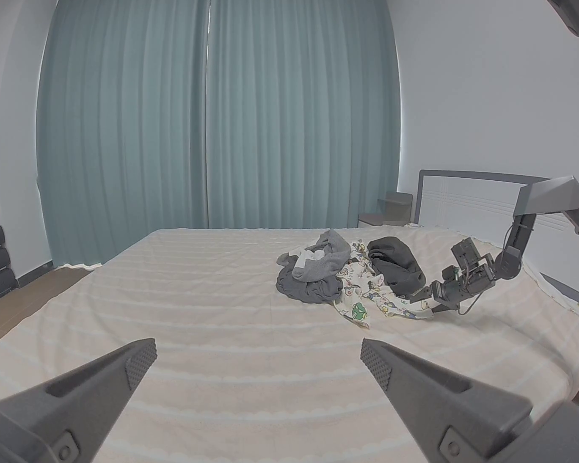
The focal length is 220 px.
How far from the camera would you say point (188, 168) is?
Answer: 1.50 m.
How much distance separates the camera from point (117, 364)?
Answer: 0.06 m.
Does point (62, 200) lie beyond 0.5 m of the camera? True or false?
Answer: True.
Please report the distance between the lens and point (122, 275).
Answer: 0.67 m.
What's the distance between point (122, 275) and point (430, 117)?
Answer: 2.13 m.
